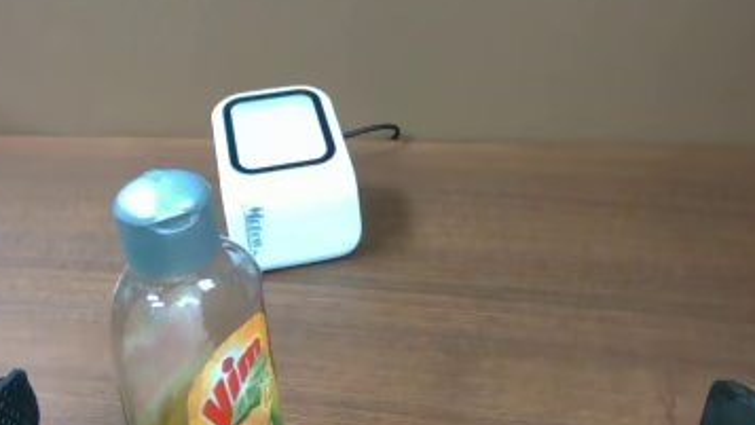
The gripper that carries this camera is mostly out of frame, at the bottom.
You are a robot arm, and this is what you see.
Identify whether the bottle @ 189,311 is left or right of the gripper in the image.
left

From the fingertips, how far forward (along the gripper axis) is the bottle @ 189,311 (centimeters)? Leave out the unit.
11

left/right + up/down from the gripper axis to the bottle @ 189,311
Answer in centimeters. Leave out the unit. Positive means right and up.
[-6, -7]

